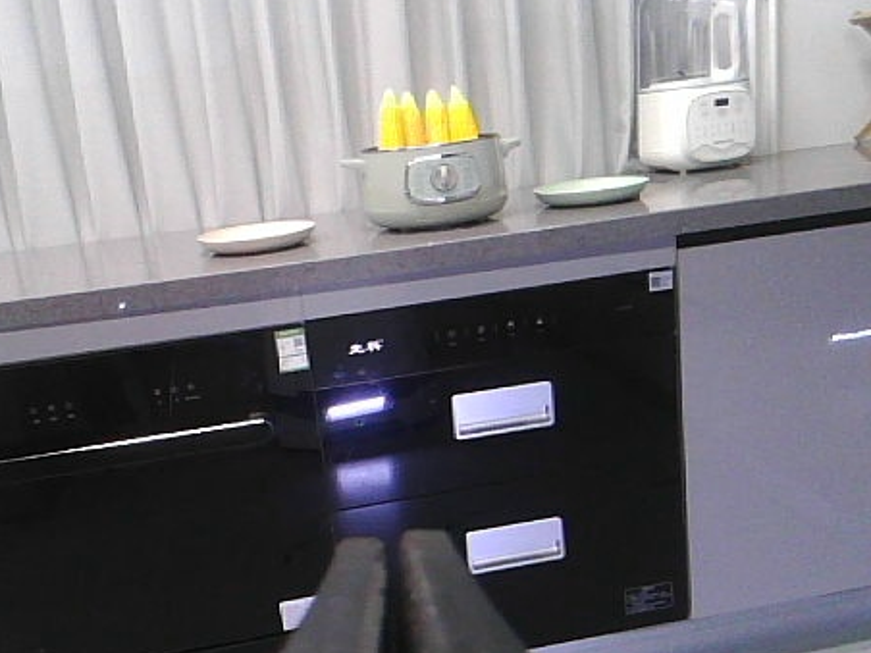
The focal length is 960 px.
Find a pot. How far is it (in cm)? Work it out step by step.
Pixel: (438, 183)
Endpoints: (363, 192), (504, 176)
Size in pixels = sqrt((504 - 363)**2 + (192 - 176)**2) = 142 px
Actual size ~ 23.0 cm
Distance from the camera = focal length * actual size / size in pixels = 960 * 23.0 / 142 = 155.5 cm
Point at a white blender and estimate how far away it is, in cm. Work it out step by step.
Pixel: (694, 101)
Endpoints: (638, 76), (746, 76)
Size in pixels = 746 - 638 = 108 px
Actual size ~ 21.7 cm
Distance from the camera = focal length * actual size / size in pixels = 960 * 21.7 / 108 = 192.9 cm
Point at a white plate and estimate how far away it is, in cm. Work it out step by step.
Pixel: (266, 235)
Endpoints: (206, 244), (311, 229)
Size in pixels = sqrt((311 - 206)**2 + (244 - 229)**2) = 106 px
Actual size ~ 16.6 cm
Distance from the camera = focal length * actual size / size in pixels = 960 * 16.6 / 106 = 150.3 cm
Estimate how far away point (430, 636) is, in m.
0.095
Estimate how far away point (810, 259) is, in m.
1.519
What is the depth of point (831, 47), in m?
2.085
